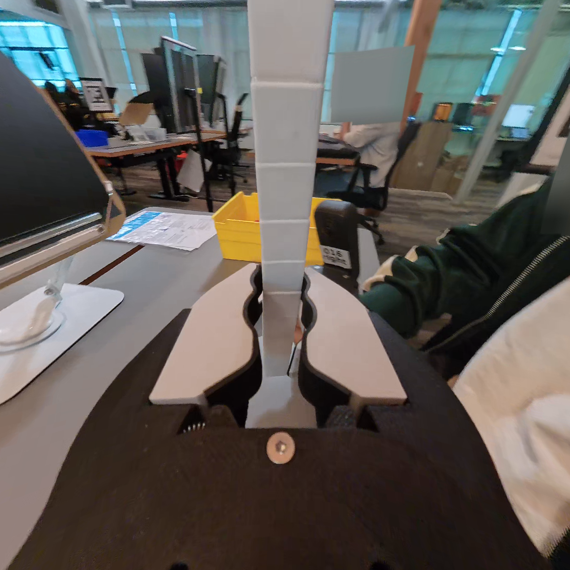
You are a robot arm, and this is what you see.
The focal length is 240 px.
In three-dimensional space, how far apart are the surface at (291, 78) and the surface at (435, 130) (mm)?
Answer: Best guess: 4728 millimetres.
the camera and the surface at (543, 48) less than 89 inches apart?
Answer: nope
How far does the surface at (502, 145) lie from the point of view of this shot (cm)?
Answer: That's 399.8 centimetres.
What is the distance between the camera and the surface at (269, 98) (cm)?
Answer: 6.8 centimetres.
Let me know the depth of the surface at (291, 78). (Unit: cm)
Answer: The camera is 6.5 centimetres from the surface at (291, 78).
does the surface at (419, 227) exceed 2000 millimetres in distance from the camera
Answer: yep
